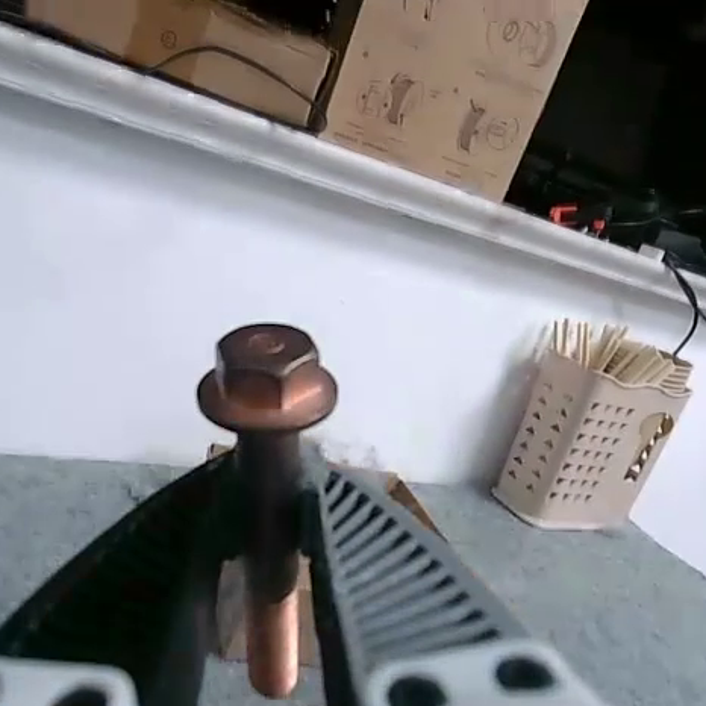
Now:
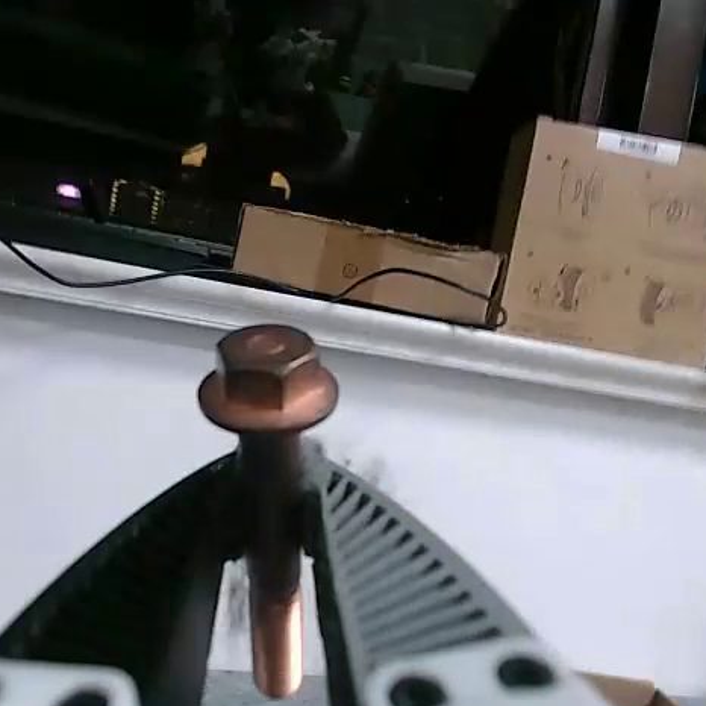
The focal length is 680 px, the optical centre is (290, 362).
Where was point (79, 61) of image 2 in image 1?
out of view
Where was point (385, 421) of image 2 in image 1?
[193, 219]
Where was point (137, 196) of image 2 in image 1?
out of view
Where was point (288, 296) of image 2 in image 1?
[93, 58]
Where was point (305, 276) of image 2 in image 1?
[117, 38]
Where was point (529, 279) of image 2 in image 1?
[359, 83]
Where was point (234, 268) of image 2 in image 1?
[30, 13]
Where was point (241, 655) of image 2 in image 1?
[25, 438]
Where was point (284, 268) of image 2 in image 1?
[87, 22]
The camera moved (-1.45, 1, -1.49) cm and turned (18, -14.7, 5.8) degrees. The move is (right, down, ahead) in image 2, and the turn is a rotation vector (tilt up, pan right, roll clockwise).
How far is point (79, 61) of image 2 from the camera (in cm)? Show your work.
Match in image 1: out of view, so can't triangulate
Estimated depth ≈ 62.7 cm
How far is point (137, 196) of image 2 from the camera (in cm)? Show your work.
Match in image 1: out of view, so can't triangulate
Estimated depth ≈ 63.9 cm
